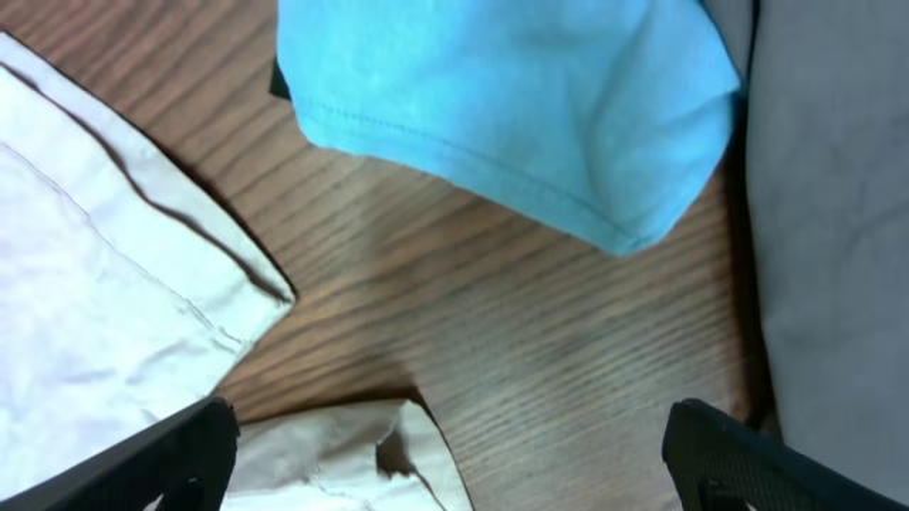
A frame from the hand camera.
### Find the distance between the blue shirt @ x=497, y=100 and the camera. I need it in centimeters. Leave out the unit.
16

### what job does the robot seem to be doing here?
probably picking up or sorting fabric items

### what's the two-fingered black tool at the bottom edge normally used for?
grasping and moving objects

### am i left of the blue shirt @ x=497, y=100
Yes

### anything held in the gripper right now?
no, it's empty

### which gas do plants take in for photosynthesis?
carbon dioxide

